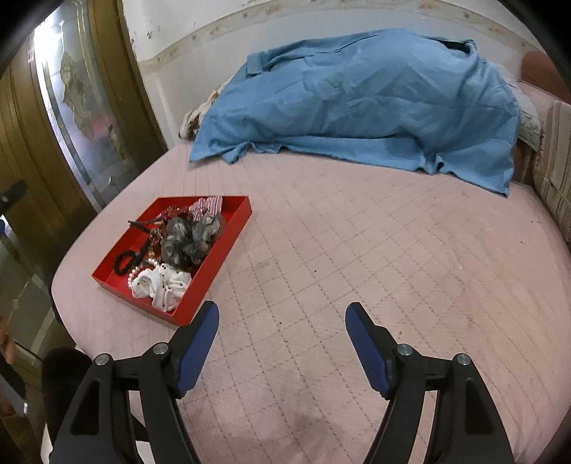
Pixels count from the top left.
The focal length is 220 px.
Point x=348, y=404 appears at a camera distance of 15.6 centimeters.
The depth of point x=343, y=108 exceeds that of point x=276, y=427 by 29.2 centimeters.
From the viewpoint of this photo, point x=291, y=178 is 45.2 centimeters away.
